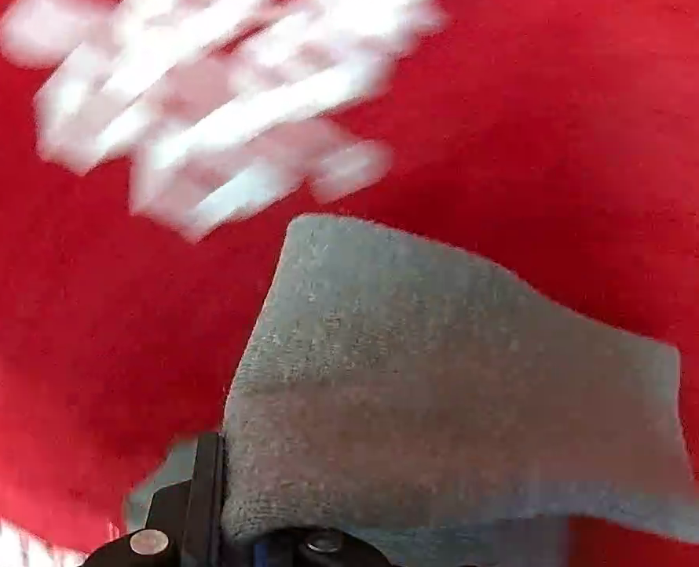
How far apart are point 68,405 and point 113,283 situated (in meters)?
0.13

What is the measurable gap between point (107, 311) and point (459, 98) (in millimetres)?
240

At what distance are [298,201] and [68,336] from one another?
18.1cm

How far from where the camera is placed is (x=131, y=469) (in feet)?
1.23

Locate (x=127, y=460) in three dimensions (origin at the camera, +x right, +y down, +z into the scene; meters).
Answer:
(-0.187, 0.154, 0.365)

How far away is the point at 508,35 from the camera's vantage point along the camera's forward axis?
21.1 cm

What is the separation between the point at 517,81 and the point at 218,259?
18.9 centimetres

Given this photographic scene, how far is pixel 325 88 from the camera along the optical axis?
0.725ft

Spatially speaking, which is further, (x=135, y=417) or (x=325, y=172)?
(x=135, y=417)

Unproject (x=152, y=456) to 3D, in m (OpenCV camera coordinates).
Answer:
(-0.161, 0.146, 0.363)

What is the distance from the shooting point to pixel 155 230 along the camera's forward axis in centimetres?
25.0

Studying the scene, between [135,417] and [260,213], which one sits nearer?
[260,213]

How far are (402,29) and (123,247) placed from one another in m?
0.19

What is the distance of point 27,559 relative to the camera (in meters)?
0.52

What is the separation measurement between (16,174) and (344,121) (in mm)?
184

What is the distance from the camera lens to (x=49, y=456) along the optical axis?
0.36 m

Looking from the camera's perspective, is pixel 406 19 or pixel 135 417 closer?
pixel 406 19

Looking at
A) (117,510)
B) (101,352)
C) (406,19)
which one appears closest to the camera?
(406,19)

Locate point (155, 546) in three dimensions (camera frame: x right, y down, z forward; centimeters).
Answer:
(-3.2, 4.6, 7.0)

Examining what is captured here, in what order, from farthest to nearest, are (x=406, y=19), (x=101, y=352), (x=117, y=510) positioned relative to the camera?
(x=117, y=510) > (x=101, y=352) > (x=406, y=19)

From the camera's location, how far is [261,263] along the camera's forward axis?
0.27 m

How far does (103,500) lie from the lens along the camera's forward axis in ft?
1.34

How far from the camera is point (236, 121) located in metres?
0.23
